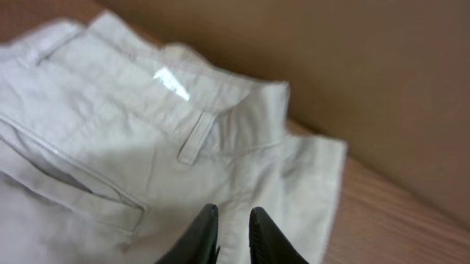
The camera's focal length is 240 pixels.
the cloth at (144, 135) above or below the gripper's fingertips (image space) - above
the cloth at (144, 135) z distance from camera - 185 mm
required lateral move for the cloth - left
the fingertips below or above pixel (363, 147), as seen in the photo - below
